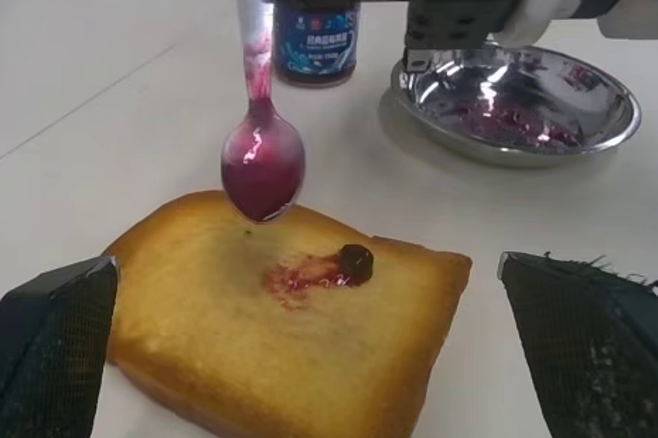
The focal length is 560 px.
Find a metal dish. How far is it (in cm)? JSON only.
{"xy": [517, 98], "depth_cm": 34.8}
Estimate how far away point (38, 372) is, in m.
0.066
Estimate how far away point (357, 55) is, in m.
0.417
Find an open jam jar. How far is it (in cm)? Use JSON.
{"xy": [319, 33], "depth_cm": 34.5}
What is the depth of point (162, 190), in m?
0.299
